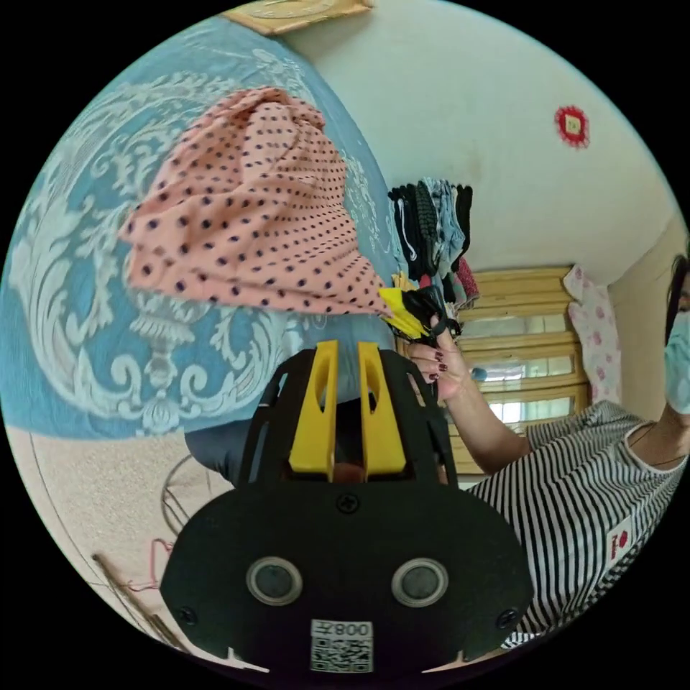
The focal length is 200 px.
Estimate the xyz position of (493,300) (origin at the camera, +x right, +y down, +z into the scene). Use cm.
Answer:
(160.4, -55.0, 182.7)

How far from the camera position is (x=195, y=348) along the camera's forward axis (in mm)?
144

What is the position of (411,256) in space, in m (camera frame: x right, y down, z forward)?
(0.341, -0.498, 0.964)

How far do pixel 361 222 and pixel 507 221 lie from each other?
1539 millimetres

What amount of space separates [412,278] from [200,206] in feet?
4.009

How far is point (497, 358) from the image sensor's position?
1847 mm

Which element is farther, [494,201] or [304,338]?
[494,201]

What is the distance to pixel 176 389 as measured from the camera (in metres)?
0.127

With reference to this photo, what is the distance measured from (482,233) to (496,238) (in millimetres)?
185

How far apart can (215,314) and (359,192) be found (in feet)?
2.224

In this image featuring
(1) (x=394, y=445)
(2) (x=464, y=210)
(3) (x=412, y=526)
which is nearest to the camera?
(3) (x=412, y=526)

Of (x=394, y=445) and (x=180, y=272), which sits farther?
(x=180, y=272)

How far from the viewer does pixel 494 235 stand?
1.351 m

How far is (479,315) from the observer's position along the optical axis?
1894mm

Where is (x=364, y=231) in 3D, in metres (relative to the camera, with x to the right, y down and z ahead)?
(0.056, -0.379, 0.577)

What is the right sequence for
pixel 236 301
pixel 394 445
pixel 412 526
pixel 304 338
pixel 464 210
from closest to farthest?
pixel 412 526
pixel 394 445
pixel 236 301
pixel 304 338
pixel 464 210

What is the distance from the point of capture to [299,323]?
10.81 inches

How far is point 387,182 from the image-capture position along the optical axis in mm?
996

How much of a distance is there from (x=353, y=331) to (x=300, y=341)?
0.548ft

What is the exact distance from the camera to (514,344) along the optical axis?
1.731 meters

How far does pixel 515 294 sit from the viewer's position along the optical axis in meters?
1.705

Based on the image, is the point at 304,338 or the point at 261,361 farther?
the point at 304,338

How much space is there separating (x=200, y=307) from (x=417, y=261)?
1.120 m
